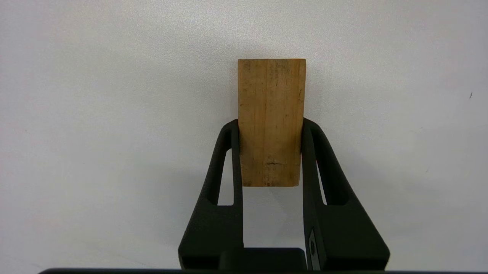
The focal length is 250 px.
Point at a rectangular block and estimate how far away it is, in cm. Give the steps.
Location: (271, 121)
Edges: (272, 59), (272, 186)
Span in the image = 186 - 59 = 127 px
Actual span ≈ 6.5 cm
Depth = focal length × actual span / span in the image = 250 × 6.5 / 127 = 12.8 cm
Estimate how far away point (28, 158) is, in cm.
15.3
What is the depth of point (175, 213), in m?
0.166
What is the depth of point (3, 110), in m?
0.147
